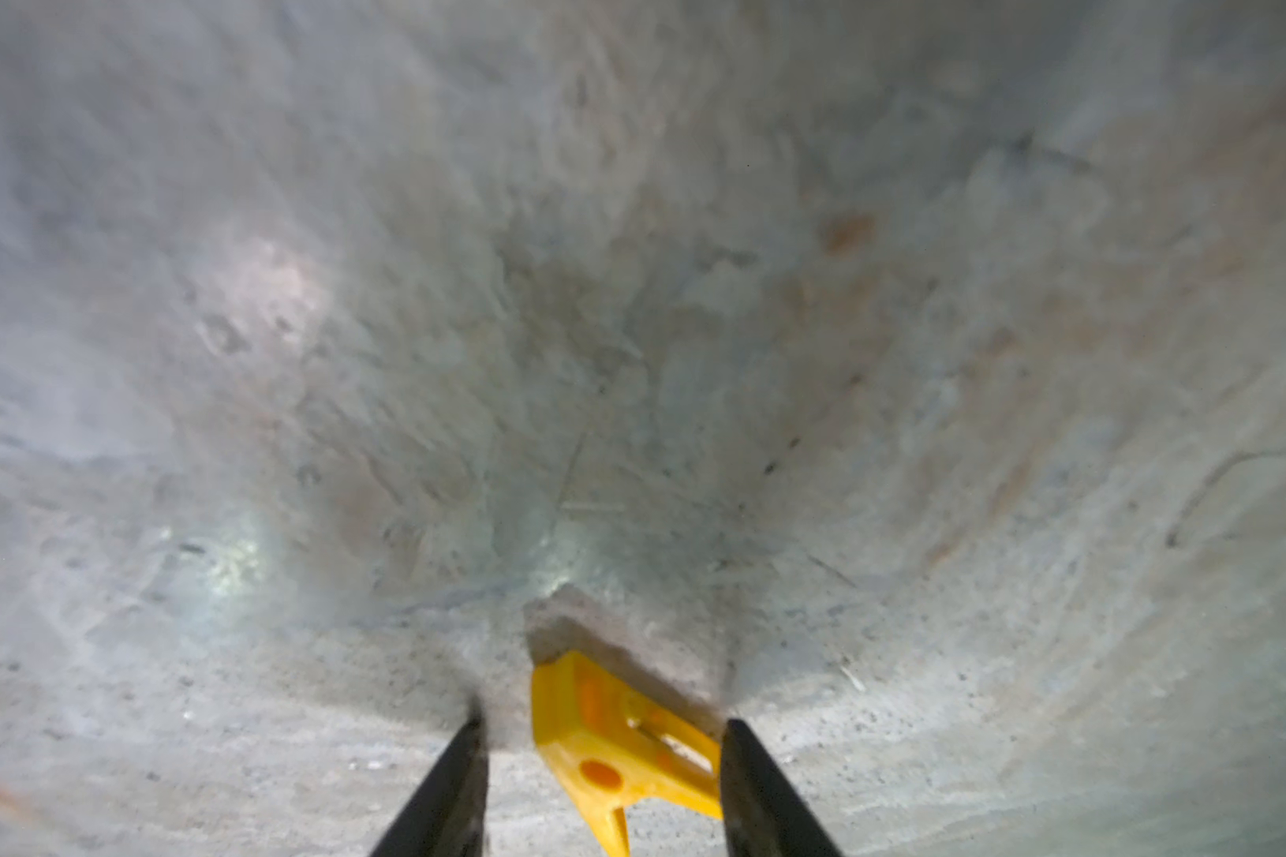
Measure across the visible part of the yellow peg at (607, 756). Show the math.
Actual size ≈ 2.2 cm
Opposite edges: (563, 786), (671, 714)
Apparent size = sqrt((671 - 563)^2 + (786 - 714)^2) = 130 px
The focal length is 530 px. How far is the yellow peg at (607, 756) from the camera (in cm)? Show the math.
Distance from the camera = focal length * actual size / apparent size = 530 * 2.2 / 130 = 9.0 cm
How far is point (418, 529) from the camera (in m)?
0.070
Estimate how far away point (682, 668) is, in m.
0.095
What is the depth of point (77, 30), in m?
0.039
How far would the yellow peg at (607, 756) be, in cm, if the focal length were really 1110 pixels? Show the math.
Distance from the camera = focal length * actual size / apparent size = 1110 * 2.2 / 130 = 18.8 cm
